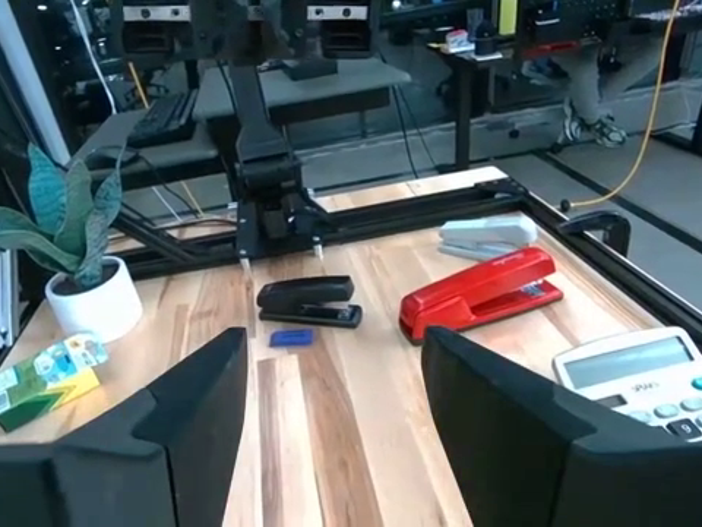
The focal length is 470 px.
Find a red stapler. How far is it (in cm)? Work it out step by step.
Location: (499, 287)
Edges: (399, 322), (554, 270)
Size in pixels = √((554 − 399)² + (322 − 270)²) = 163 px
Real size ≈ 17.1 cm
Distance from the camera = focal length × real size / size in pixels = 470 × 17.1 / 163 = 49.3 cm
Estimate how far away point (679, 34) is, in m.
2.12
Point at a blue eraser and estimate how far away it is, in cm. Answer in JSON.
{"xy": [288, 337], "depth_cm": 52.4}
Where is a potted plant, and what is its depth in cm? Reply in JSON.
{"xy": [92, 297], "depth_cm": 54.2}
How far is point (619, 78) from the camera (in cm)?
278.2
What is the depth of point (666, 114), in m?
3.18
